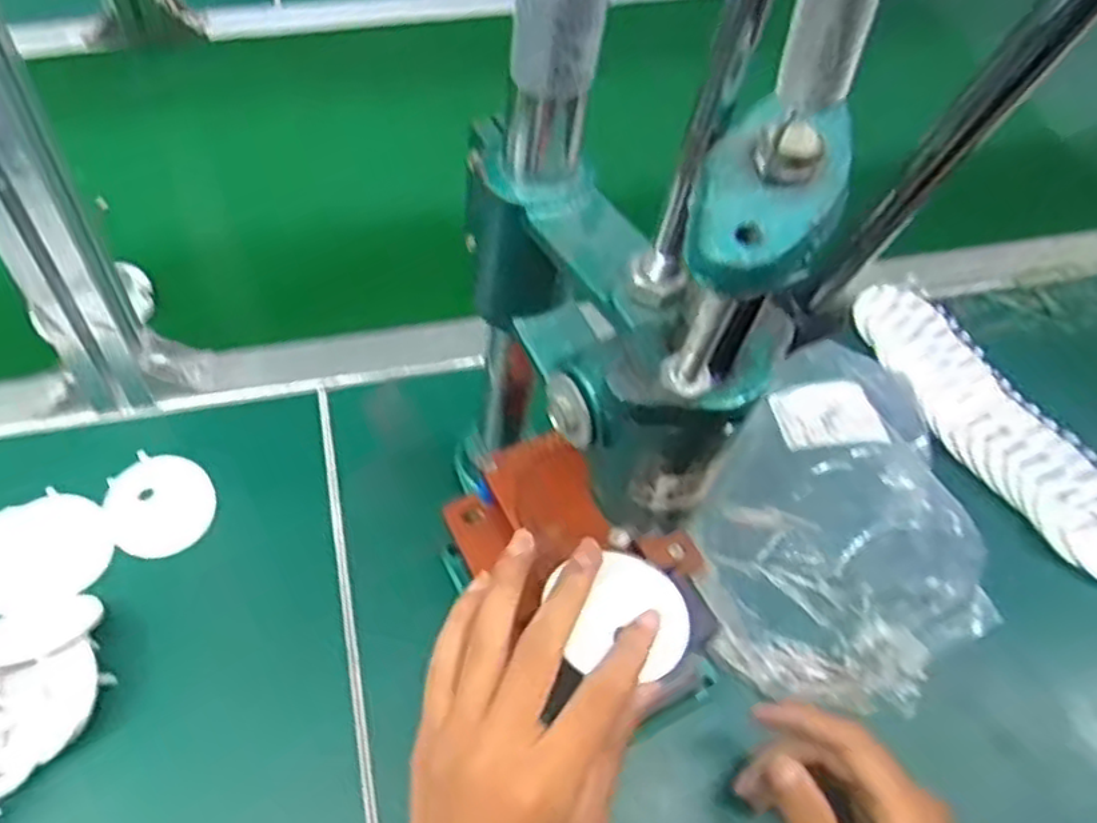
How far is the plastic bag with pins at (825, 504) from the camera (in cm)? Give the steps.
Endpoints: (843, 346), (846, 711)
True size ≈ 20.7 cm
Apparent size = sqrt((846 - 843)^2 + (711 - 346)^2) = 365 px
Focal length ≈ 830 px
Depth = focal length * true size / apparent size = 830 * 20.7 / 365 = 47.1 cm
